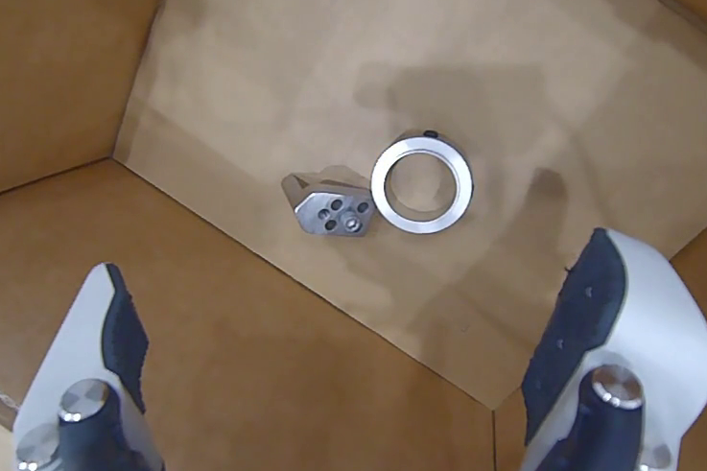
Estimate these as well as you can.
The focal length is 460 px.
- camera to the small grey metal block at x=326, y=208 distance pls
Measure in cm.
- I'd say 23.8cm.
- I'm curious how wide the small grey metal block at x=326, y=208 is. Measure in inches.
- I'd estimate 1.1in.
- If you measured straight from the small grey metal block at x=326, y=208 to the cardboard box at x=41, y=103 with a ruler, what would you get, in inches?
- 5.6in
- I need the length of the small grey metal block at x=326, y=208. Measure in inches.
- It's about 1.8in long.
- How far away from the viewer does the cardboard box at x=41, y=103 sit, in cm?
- About 21.0cm from the camera.
